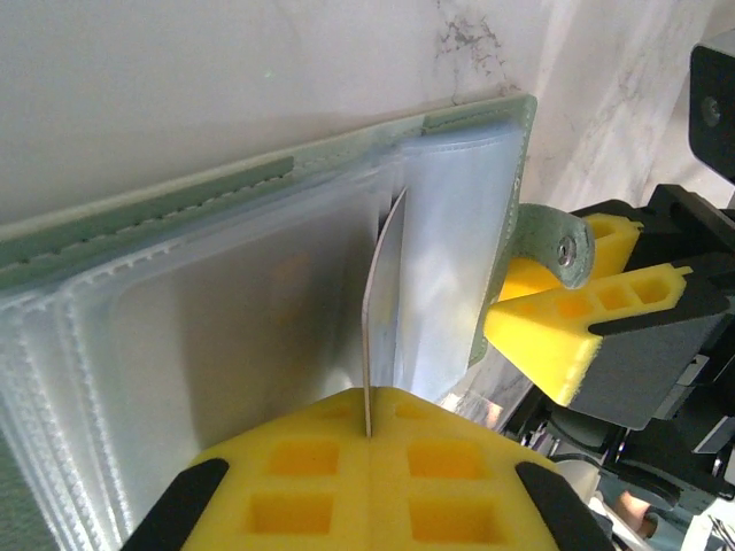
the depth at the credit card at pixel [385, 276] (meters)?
0.107 meters

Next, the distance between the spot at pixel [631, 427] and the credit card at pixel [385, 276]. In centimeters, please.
12.1 centimeters

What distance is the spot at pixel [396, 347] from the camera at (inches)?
4.9 inches

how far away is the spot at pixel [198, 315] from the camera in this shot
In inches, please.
2.9 inches

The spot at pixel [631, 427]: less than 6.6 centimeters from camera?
no

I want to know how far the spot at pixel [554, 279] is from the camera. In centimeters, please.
16.7 centimeters

